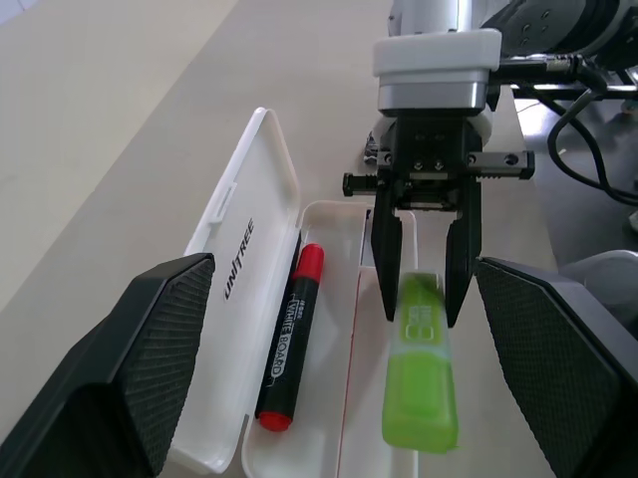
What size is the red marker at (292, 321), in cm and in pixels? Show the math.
Physical size ≈ 10.8 cm
Edge pixels: (270, 430), (308, 244)
Size in the image = √((308 − 270)² + (430 − 244)²) = 190 px
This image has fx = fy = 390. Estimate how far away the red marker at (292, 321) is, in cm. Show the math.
Depth = focal length × physical size / size in the image = 390 × 10.8 / 190 = 22.2 cm
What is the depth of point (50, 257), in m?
0.28
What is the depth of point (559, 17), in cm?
23.2
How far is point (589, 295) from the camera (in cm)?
7.1
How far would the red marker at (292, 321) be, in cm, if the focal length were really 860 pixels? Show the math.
Depth = focal length × physical size / size in the image = 860 × 10.8 / 190 = 48.9 cm
